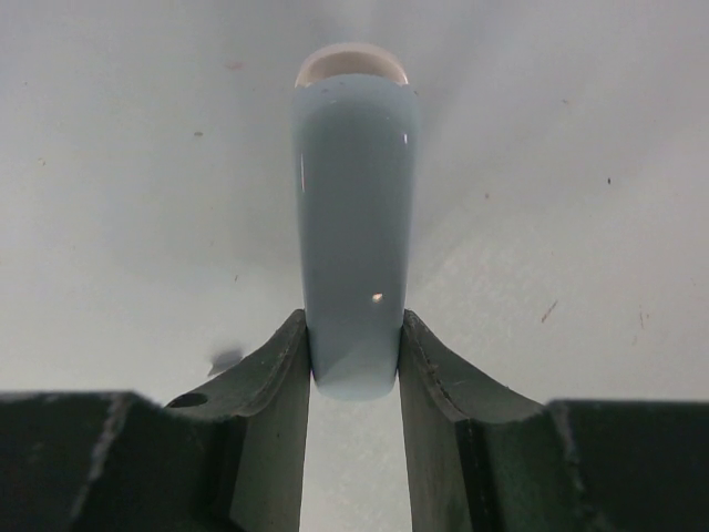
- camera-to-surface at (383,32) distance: 5.7 in
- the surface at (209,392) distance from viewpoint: 3.1 in
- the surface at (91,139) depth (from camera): 6.2 in
